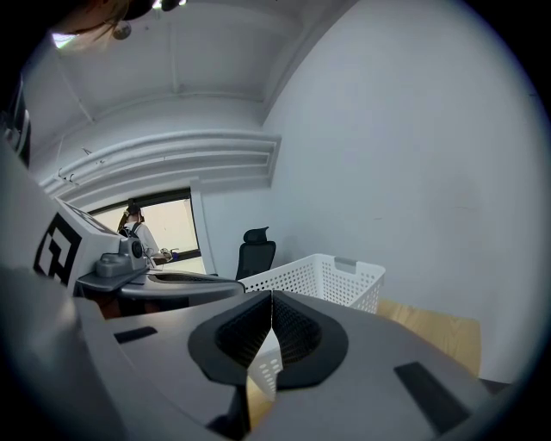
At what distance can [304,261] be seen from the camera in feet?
1.51

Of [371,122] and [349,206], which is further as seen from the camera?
[349,206]

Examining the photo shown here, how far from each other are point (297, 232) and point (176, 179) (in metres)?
1.58

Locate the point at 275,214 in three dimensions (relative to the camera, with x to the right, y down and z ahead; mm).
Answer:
(-31, -123, 1825)

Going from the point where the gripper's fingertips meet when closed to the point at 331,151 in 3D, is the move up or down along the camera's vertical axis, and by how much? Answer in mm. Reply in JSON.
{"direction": "up", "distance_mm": 586}

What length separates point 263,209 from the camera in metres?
1.78

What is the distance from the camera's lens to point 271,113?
143.0 centimetres

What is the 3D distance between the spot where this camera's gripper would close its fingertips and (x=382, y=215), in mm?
816

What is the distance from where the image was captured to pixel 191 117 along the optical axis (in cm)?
129.4

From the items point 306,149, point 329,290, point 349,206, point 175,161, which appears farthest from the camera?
point 175,161

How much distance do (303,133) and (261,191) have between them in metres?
0.95

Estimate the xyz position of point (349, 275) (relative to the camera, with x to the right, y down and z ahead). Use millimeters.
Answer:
(218, 159, 351)

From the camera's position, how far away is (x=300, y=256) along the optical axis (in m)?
1.46

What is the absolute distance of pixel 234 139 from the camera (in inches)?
49.32

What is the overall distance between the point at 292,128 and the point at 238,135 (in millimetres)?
557

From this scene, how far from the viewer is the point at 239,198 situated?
164.6 cm

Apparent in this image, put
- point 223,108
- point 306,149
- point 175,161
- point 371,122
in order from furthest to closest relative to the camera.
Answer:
point 223,108
point 175,161
point 306,149
point 371,122

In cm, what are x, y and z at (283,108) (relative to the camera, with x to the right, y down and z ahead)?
(7.3, -129.2, 120.0)

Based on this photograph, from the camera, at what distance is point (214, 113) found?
1.44 metres

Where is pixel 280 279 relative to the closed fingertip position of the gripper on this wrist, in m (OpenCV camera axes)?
(0.017, 0.134, 0.303)

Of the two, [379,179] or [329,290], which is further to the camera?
[379,179]

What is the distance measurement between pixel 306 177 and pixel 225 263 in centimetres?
134.3

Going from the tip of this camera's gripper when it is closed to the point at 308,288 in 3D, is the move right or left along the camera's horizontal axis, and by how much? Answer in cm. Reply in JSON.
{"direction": "right", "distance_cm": 12.7}

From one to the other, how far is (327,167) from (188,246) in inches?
73.44

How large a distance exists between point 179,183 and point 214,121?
99.4cm

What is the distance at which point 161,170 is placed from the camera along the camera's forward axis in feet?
3.95

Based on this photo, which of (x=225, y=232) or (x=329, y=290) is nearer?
(x=329, y=290)
